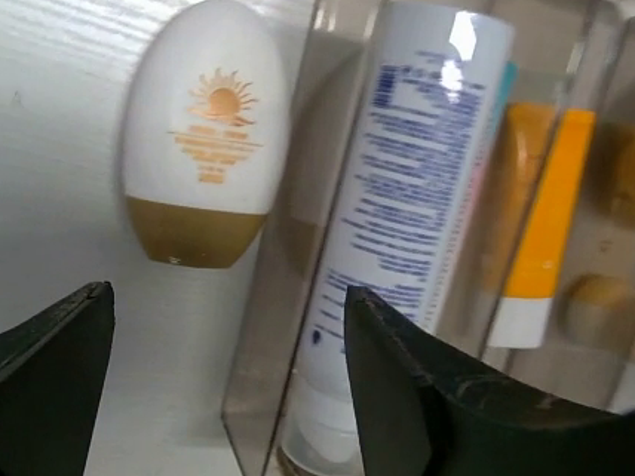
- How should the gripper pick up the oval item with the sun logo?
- Gently, gripping across its narrower sides.
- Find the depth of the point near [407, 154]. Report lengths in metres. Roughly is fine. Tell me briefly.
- I'd estimate 0.18 m.
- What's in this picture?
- Dark gripper fingers are over a pale surface with a rounded container on it, beside a clear organizer holding a cylinder covered in small text, a tube and other items.
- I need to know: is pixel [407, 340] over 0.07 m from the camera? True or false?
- true
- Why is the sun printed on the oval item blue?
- It isn't blue; the printed sun is orange.
